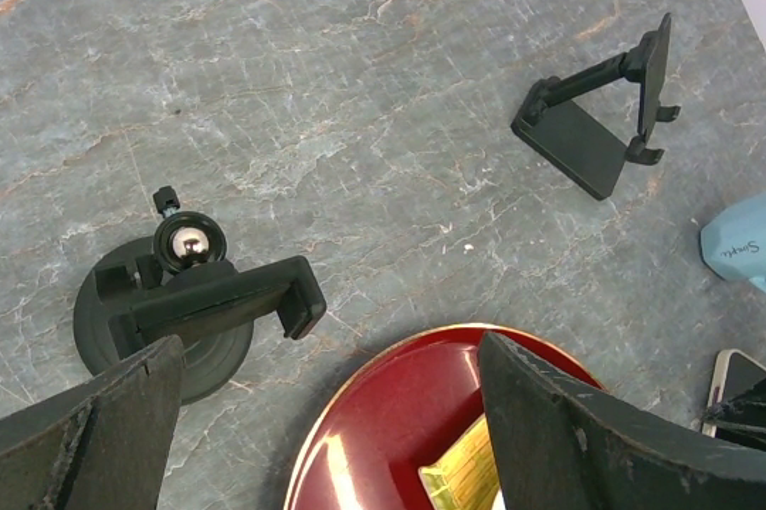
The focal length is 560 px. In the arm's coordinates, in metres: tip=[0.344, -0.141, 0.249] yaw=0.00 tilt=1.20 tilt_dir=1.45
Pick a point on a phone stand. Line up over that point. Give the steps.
Phone stand: at (551, 123)
Going straight down, the gripper lands at: (228, 409)
Offset right in the picture ≈ 0.279 m
Offset up in the picture ≈ 0.260 m
Picture right, in the arm's axes = (cos(yaw), sin(yaw)) = (cos(0.00), sin(0.00)) = (1.000, 0.000)
Picture up, in the arm's axes = (-sin(yaw), cos(yaw)) = (0.000, 1.000)
Move = offset right · picture right + offset up · picture up = 0.279 · (1.000, 0.000) + 0.260 · (0.000, 1.000) = (0.279, 0.260) m
New position = tip + move = (0.344, -0.141) + (0.279, 0.260) = (0.623, 0.119) m
Length of the move = √(0.279² + 0.260²) = 0.381 m
Lined up before moving (within 0.02 m)? 0.381 ≥ 0.02, so no
